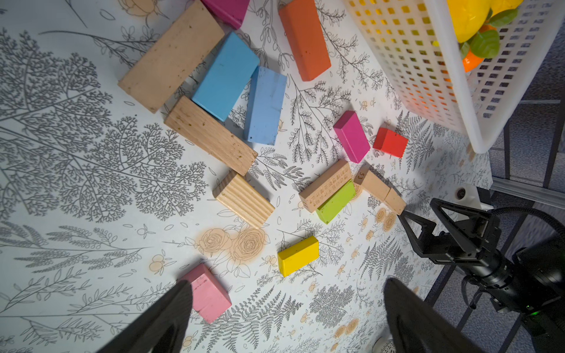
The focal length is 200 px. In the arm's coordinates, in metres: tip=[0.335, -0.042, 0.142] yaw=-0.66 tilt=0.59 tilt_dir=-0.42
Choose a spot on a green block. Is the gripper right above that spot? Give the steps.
Green block: at (336, 202)
Where the gripper would land: (220, 200)
Offset right in the picture ~ 0.147 m
Offset up in the picture ~ -0.041 m
Picture right, in the arm's axes = (cos(yaw), sin(yaw)) = (cos(-0.66), sin(-0.66)) = (0.790, -0.613)
Picture up, in the arm's axes = (-sin(yaw), cos(yaw)) = (0.613, 0.790)
Move = offset right * picture right + offset up * picture up = 0.147 * (0.790, -0.613) + (-0.041) * (0.613, 0.790) = (0.091, -0.123) m
Target = tip + move = (0.335, -0.042) + (0.091, -0.123) = (0.426, -0.165) m
Distance to move = sqrt(0.091**2 + (-0.123)**2) = 0.153 m
Lined up (within 0.02 m)? 0.153 >= 0.02, so no
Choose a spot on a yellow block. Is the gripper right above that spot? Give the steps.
Yellow block: at (303, 253)
Where the gripper would land: (220, 200)
Offset right in the picture ~ 0.096 m
Offset up in the picture ~ -0.096 m
Picture right, in the arm's axes = (cos(yaw), sin(yaw)) = (cos(-0.66), sin(-0.66)) = (0.790, -0.613)
Picture up, in the arm's axes = (-sin(yaw), cos(yaw)) = (0.613, 0.790)
Move = offset right * picture right + offset up * picture up = 0.096 * (0.790, -0.613) + (-0.096) * (0.613, 0.790) = (0.017, -0.135) m
Target = tip + move = (0.335, -0.042) + (0.017, -0.135) = (0.352, -0.177) m
Distance to move = sqrt(0.017**2 + (-0.135)**2) = 0.136 m
Lined up (within 0.02 m)? 0.136 >= 0.02, so no
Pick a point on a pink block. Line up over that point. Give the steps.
Pink block: at (348, 128)
Where the gripper would land: (220, 200)
Offset right in the picture ~ 0.153 m
Offset up in the picture ~ 0.051 m
Picture right, in the arm's axes = (cos(yaw), sin(yaw)) = (cos(-0.66), sin(-0.66)) = (0.790, -0.613)
Picture up, in the arm's axes = (-sin(yaw), cos(yaw)) = (0.613, 0.790)
Move = offset right * picture right + offset up * picture up = 0.153 * (0.790, -0.613) + 0.051 * (0.613, 0.790) = (0.152, -0.053) m
Target = tip + move = (0.335, -0.042) + (0.152, -0.053) = (0.487, -0.095) m
Distance to move = sqrt(0.152**2 + (-0.053)**2) = 0.161 m
Lined up already (within 0.02 m)? 0.161 >= 0.02, so no
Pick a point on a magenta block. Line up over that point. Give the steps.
Magenta block: at (232, 17)
Where the gripper would land: (220, 200)
Offset right in the picture ~ 0.022 m
Offset up in the picture ~ 0.133 m
Picture right, in the arm's axes = (cos(yaw), sin(yaw)) = (cos(-0.66), sin(-0.66)) = (0.790, -0.613)
Picture up, in the arm's axes = (-sin(yaw), cos(yaw)) = (0.613, 0.790)
Move = offset right * picture right + offset up * picture up = 0.022 * (0.790, -0.613) + 0.133 * (0.613, 0.790) = (0.099, 0.092) m
Target = tip + move = (0.335, -0.042) + (0.099, 0.092) = (0.434, 0.050) m
Distance to move = sqrt(0.099**2 + 0.092**2) = 0.135 m
Lined up already (within 0.02 m)? 0.135 >= 0.02, so no
